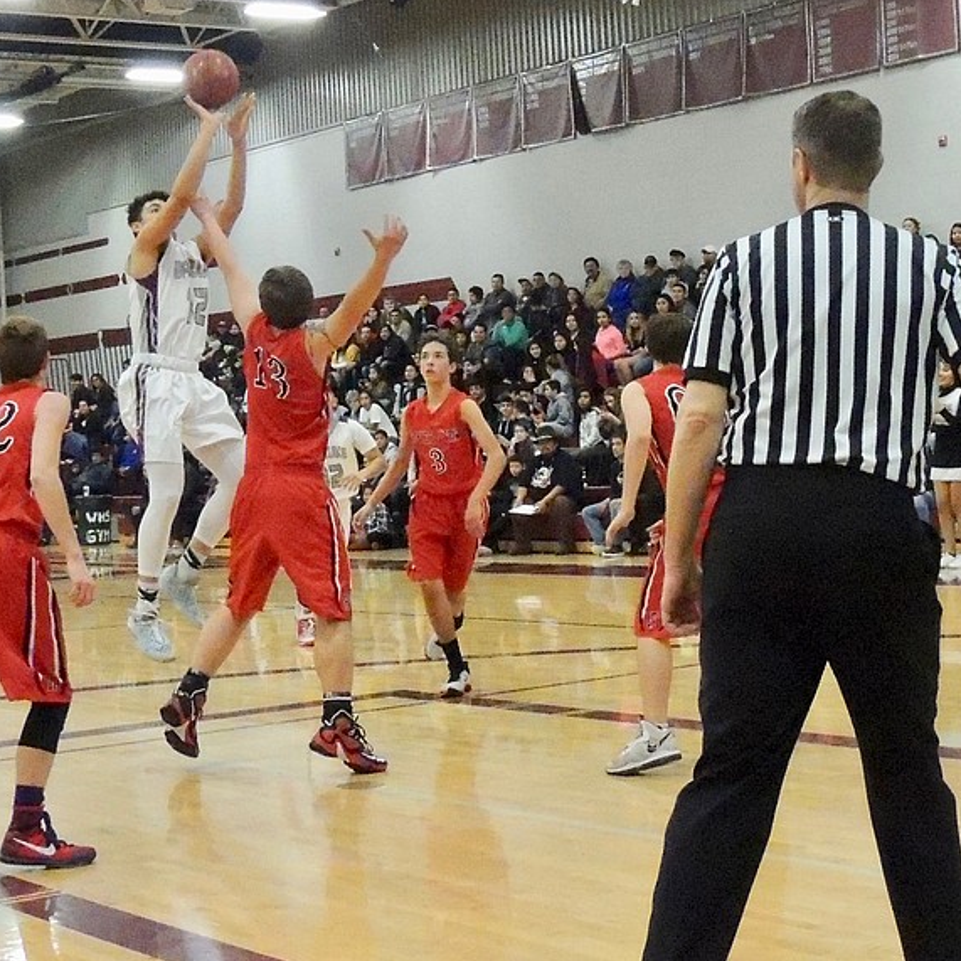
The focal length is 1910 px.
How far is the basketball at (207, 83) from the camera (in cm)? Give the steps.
Opposite edges: (211, 48), (211, 111)
Real size ≈ 25.3 cm
Size in the image = 111 - 48 = 63 px
Distance = focal length · real size / size in the image = 1910 · 25.3 / 63 = 767.0 cm
